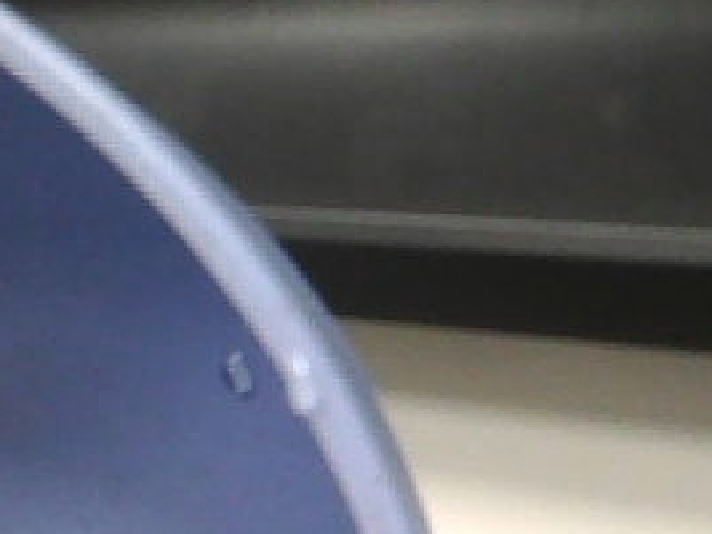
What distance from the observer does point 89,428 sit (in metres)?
0.143

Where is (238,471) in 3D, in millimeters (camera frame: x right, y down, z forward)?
(-12, 21, 136)

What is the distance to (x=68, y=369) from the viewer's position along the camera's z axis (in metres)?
0.143

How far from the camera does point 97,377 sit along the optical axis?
14.1 cm

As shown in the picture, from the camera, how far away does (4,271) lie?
141 mm

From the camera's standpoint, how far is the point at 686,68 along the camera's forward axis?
0.308 meters

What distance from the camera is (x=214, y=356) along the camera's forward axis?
0.133 metres

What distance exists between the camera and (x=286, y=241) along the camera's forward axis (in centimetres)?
32.5

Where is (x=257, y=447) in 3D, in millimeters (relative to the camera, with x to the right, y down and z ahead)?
(-10, 18, 134)

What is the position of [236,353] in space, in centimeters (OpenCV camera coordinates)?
(-1.2, 0.9, 13.2)

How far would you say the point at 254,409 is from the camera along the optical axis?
5.23 inches

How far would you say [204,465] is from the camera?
138 millimetres
